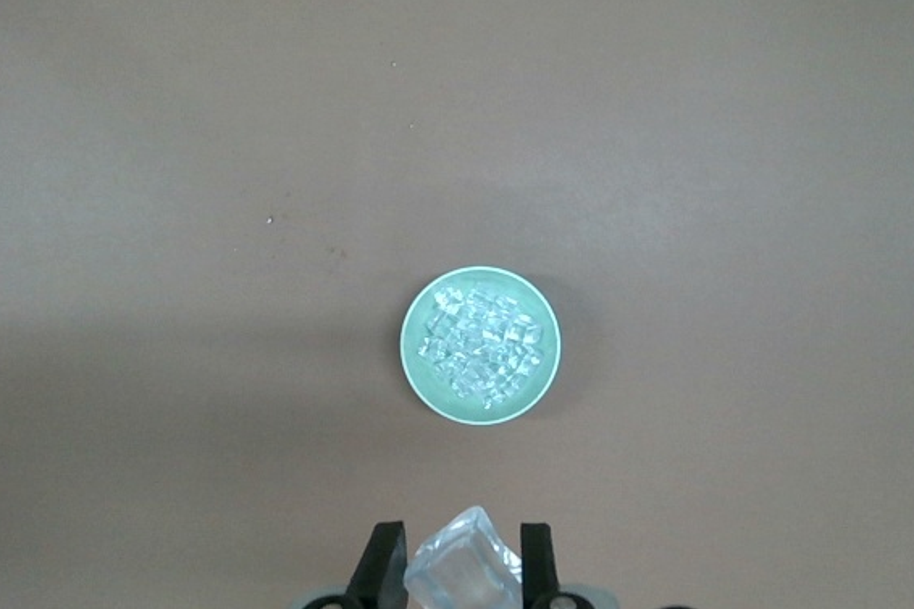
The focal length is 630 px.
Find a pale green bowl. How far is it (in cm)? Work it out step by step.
Location: (440, 398)
Edge pixels: (401, 345), (559, 345)
Size in pixels = 559 − 401 = 158 px
Physical size ≈ 13.6 cm
Depth = focal length × physical size / size in pixels = 630 × 13.6 / 158 = 54.2 cm
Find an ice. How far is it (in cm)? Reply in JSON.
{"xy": [461, 575], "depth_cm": 15.8}
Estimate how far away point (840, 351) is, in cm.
58.0
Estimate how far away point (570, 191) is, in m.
0.564
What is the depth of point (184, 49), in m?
0.549
